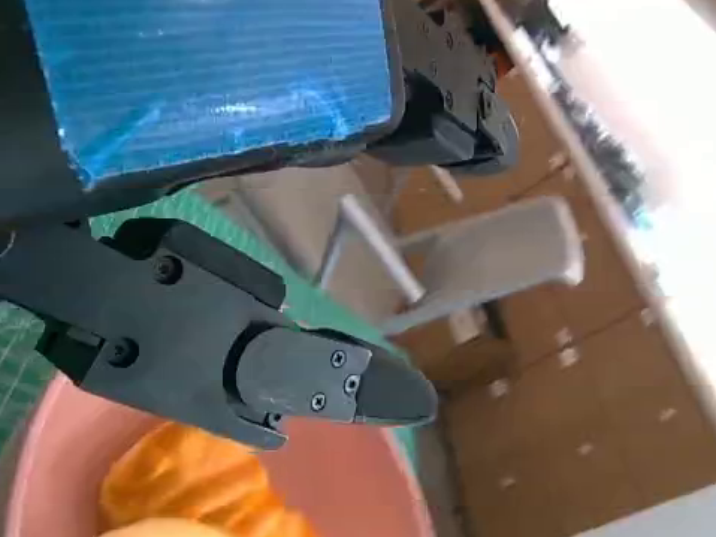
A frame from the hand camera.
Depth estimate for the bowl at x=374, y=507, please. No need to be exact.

Depth: 12 inches.

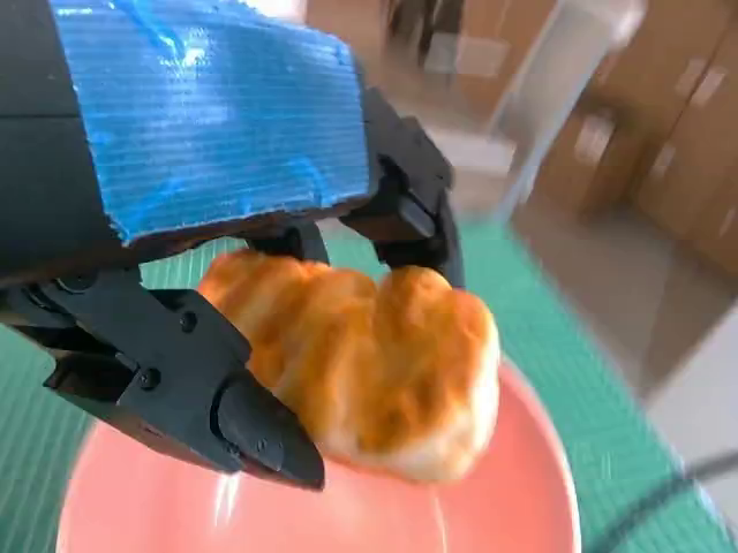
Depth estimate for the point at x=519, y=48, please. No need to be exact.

Depth: 82 inches.

